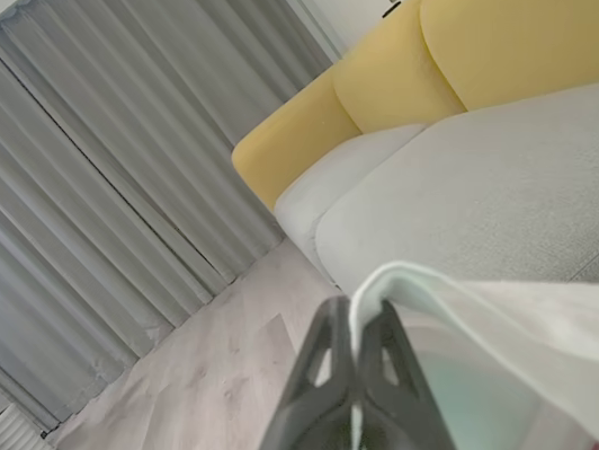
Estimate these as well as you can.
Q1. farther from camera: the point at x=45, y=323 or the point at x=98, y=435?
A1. The point at x=45, y=323

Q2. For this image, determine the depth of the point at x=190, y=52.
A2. 11 feet

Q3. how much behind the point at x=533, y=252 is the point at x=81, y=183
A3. 9 feet

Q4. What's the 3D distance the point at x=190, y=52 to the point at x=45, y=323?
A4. 6 feet

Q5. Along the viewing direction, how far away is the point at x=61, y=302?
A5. 11 feet

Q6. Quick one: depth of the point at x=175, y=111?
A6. 11 feet

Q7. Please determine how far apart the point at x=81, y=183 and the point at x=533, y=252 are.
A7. 11 feet

